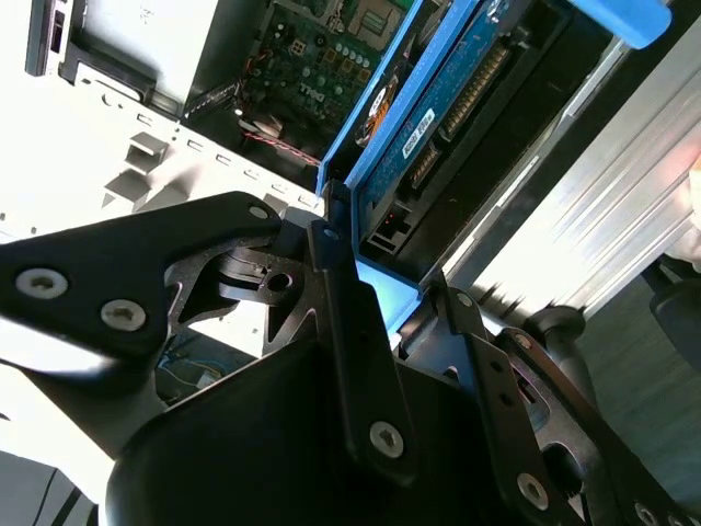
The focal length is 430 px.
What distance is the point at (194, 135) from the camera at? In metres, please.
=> Somewhere near 0.31 metres.
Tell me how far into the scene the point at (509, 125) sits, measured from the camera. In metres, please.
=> 0.13 metres or so.
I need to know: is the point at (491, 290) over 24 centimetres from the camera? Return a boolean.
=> True
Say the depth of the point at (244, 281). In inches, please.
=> Depth: 4 inches.
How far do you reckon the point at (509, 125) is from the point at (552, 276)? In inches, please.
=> 18 inches
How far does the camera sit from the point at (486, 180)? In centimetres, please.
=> 13 centimetres or so.
